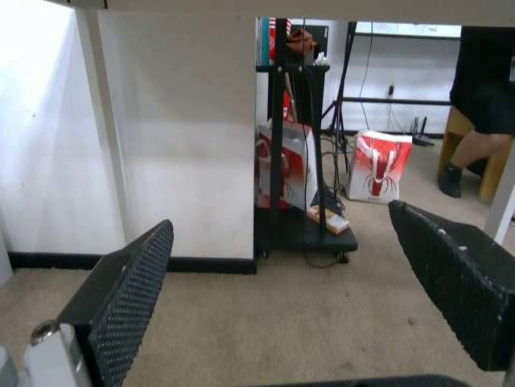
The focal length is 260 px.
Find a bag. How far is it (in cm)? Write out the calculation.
Position in the image: (381, 153)
Opposite edges: (352, 162), (402, 172)
Size in the image = √((402 - 352)² + (172 - 162)²) = 51 px
Actual size ≈ 27.2 cm
Distance = focal length × actual size / size in the image = 260 × 27.2 / 51 = 138.7 cm
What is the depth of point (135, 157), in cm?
85.8
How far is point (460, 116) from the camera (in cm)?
177.5
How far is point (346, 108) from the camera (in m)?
2.84
